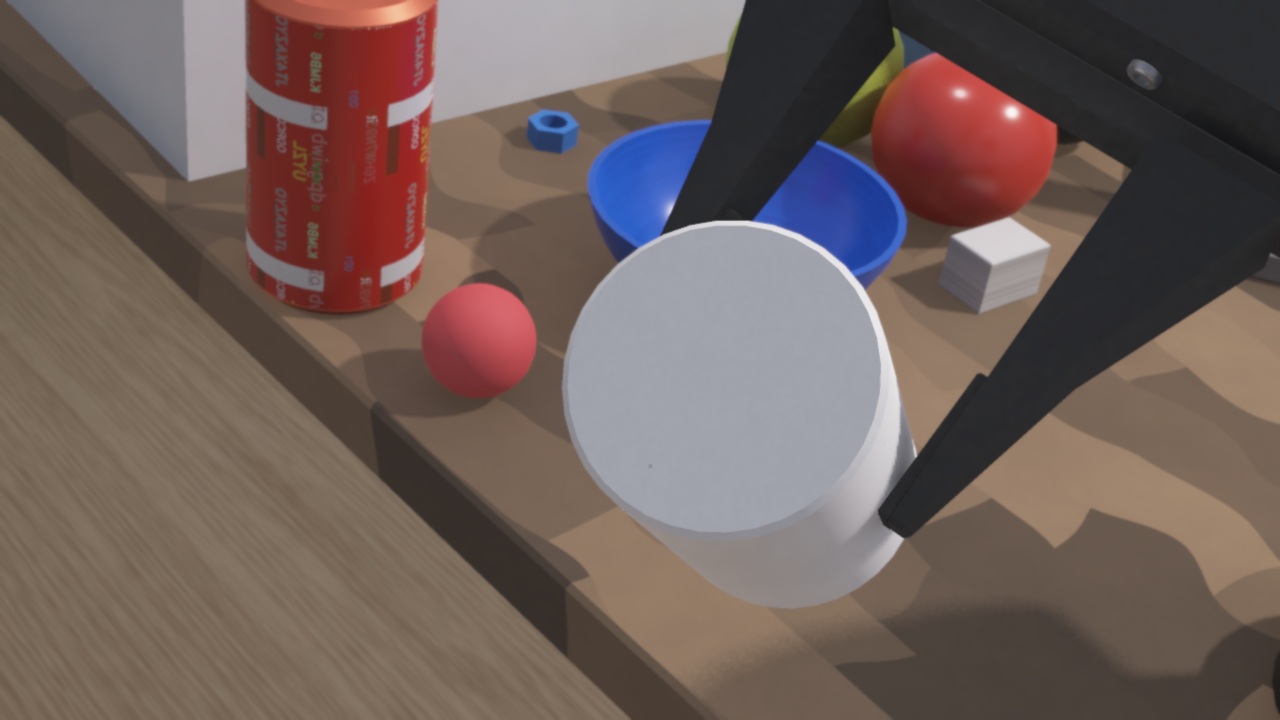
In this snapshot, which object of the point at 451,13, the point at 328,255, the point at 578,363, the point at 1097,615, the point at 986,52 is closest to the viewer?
the point at 578,363

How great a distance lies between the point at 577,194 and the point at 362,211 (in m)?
0.14

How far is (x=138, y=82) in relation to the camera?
74.1 centimetres

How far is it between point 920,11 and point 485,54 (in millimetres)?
544

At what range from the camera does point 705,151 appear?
0.26 meters

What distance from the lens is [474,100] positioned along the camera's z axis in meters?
0.80

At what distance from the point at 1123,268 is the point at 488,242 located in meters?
0.49

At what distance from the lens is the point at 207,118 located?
0.72m

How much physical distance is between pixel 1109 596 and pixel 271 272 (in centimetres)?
31.5

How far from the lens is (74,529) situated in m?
1.67

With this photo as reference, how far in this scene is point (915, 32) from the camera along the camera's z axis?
0.27 m

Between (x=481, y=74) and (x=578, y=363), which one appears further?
(x=481, y=74)

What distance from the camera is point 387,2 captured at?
603 millimetres

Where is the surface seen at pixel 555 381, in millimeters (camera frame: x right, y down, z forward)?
(-30, 8, 647)

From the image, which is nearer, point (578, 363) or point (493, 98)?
point (578, 363)

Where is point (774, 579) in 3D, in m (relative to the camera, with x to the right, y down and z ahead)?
(0.019, 0.031, 0.255)

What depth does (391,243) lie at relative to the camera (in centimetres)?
65.2
